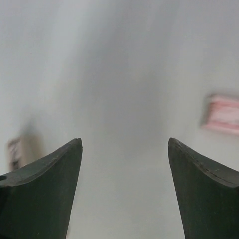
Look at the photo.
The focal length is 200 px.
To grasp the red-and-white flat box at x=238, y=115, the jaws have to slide right.
